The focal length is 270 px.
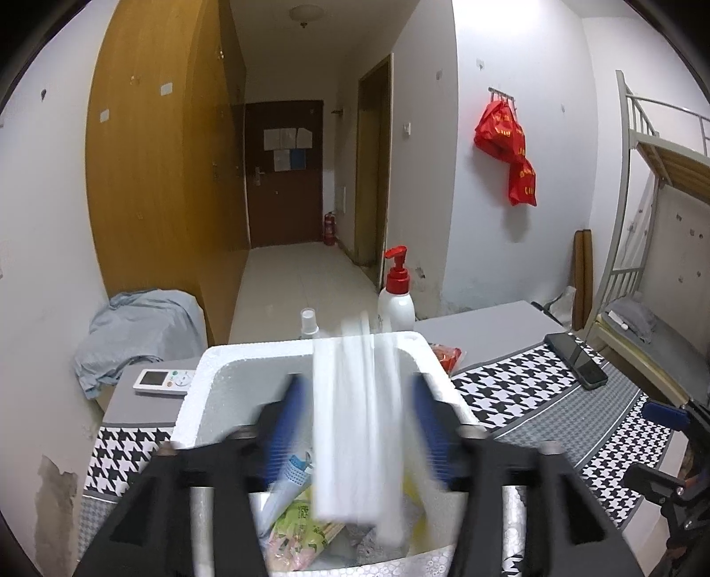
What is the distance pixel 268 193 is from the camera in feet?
10.830

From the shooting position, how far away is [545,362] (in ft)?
1.356

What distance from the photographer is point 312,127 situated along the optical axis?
9.918 ft

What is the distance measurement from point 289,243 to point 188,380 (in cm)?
360.3

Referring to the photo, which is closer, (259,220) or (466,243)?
(466,243)

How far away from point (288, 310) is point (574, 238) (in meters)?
2.430

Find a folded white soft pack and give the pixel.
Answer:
[355, 422]

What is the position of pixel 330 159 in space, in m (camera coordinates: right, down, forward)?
(-0.362, -2.036, 3.308)

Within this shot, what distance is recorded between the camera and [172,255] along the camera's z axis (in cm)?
106.8

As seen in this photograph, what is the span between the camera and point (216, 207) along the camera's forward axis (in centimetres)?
161.7

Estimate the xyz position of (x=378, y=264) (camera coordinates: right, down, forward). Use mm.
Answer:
(211, -430, 2632)

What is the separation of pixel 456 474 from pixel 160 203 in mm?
1374

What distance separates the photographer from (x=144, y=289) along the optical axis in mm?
1085

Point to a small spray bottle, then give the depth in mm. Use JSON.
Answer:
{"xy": [309, 322], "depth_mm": 311}

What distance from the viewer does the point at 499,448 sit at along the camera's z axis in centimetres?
6.7

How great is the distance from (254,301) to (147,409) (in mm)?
2005

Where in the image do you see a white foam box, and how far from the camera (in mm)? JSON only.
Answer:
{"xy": [209, 369], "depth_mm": 172}

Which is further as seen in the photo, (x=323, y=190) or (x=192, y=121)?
(x=323, y=190)

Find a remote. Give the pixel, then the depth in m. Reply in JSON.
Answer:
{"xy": [162, 381], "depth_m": 0.337}

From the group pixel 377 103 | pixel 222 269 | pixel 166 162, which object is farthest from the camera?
pixel 377 103

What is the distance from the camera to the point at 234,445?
0.068 meters
